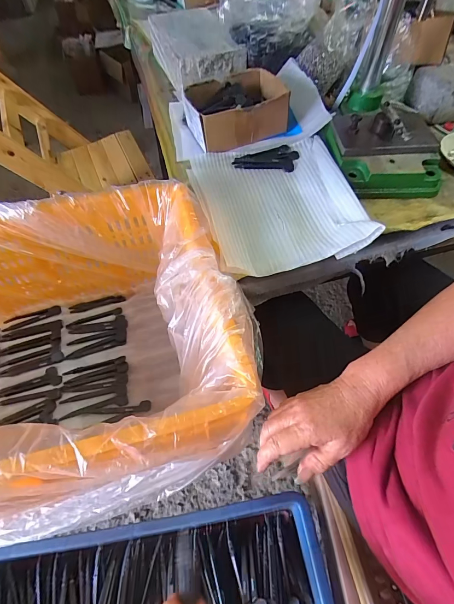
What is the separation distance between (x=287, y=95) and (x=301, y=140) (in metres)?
0.07

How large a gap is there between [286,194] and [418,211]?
0.631 ft

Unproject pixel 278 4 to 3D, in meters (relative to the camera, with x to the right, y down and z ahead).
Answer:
(0.084, -0.483, 0.529)

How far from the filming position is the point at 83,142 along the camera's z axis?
3.297ft

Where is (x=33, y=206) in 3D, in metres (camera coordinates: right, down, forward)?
(-0.257, -0.127, 0.435)

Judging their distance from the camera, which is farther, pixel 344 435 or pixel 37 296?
pixel 37 296

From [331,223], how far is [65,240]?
0.39 meters

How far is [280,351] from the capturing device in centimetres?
52.4

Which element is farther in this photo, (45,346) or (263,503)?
(45,346)

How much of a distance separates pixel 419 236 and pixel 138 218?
41.0cm

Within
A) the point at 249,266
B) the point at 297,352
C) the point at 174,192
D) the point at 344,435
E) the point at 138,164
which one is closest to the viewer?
the point at 344,435

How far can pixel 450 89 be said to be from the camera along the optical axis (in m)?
0.54

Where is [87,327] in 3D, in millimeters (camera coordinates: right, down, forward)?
(-241, 45, 564)

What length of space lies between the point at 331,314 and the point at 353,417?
0.73 m

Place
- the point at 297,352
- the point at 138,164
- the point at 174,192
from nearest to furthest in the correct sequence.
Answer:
the point at 174,192 → the point at 297,352 → the point at 138,164

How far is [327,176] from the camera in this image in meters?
0.50

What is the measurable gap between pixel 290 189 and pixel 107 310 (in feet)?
1.24

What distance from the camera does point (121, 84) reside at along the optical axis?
1.61 metres

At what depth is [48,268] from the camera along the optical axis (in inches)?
20.40

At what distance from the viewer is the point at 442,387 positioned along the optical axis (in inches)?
11.11

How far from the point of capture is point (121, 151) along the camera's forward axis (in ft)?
3.19

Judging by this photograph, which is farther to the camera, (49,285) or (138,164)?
(138,164)

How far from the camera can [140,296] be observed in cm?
60.7
